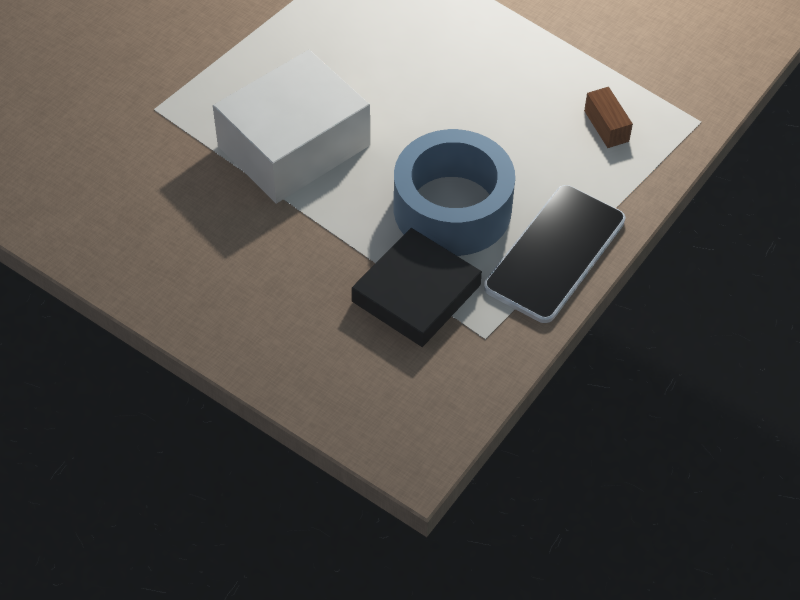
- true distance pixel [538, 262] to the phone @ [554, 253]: 0.02 meters
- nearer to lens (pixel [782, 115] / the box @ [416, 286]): the box @ [416, 286]
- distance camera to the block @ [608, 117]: 1.45 meters
